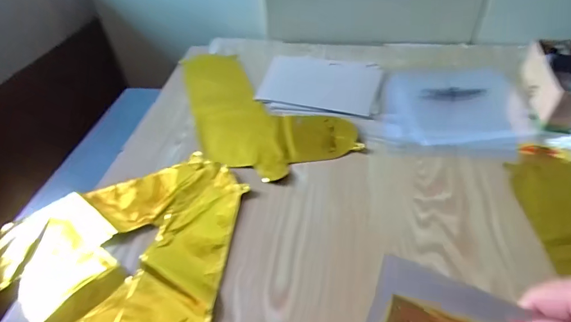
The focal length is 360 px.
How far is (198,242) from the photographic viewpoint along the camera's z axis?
463 mm

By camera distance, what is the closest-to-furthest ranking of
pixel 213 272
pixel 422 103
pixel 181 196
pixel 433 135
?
pixel 213 272 → pixel 181 196 → pixel 433 135 → pixel 422 103

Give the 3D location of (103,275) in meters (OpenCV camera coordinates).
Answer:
(-0.213, 0.134, 0.427)

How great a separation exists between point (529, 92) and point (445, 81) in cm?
13.9

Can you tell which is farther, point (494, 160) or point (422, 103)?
point (422, 103)

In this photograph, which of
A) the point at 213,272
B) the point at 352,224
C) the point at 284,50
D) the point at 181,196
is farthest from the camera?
the point at 284,50

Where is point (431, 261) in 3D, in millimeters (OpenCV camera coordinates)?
(171, 117, 427)

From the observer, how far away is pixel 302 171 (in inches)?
21.47

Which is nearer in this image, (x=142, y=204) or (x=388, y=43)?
(x=142, y=204)

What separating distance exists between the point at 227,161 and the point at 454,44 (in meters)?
0.596

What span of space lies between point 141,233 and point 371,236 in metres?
0.297

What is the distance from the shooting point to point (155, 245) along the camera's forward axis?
459mm

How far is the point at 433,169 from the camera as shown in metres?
0.535

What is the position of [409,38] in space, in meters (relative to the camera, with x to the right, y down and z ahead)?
(0.280, -0.276, 0.825)

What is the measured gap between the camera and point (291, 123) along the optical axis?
2.093 ft

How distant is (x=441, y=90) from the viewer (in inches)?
26.89

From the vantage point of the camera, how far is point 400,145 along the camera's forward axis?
0.577 metres

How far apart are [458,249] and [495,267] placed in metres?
0.042

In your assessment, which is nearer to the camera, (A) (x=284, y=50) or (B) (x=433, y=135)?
(B) (x=433, y=135)

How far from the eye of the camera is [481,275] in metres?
0.407

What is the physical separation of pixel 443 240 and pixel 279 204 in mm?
213

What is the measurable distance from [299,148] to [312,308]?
0.261m

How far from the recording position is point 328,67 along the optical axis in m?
0.749
